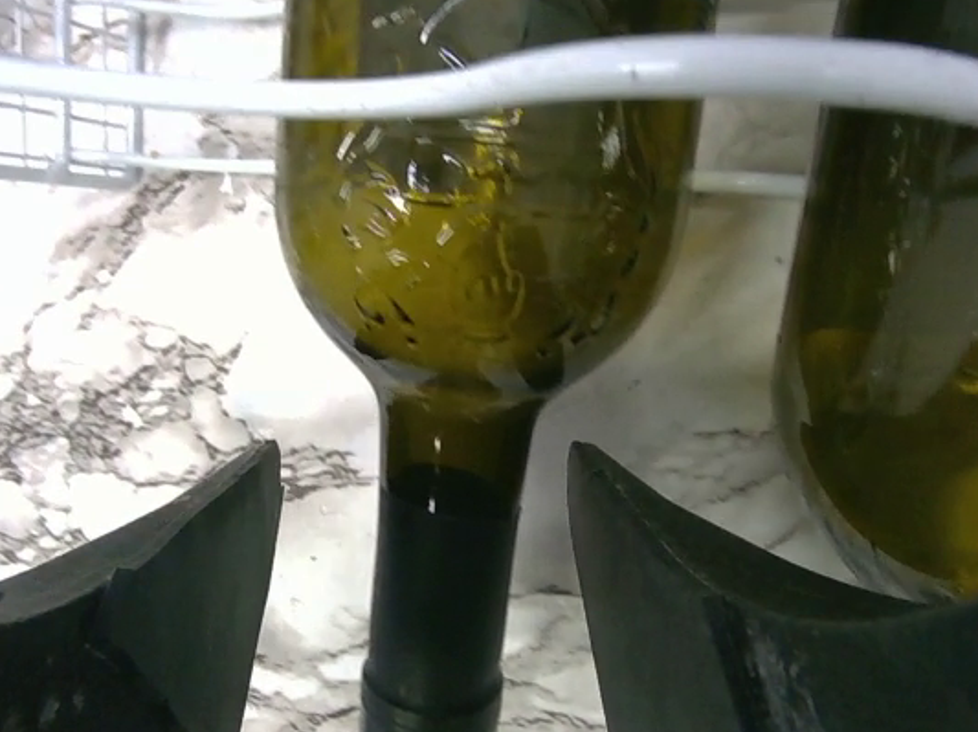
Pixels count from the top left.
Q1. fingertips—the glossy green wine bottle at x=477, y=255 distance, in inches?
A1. That's about 2.3 inches.

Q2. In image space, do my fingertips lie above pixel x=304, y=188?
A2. No.

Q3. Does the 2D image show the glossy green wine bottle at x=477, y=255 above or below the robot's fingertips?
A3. The glossy green wine bottle at x=477, y=255 appears above the robot's fingertips in the 2D image.

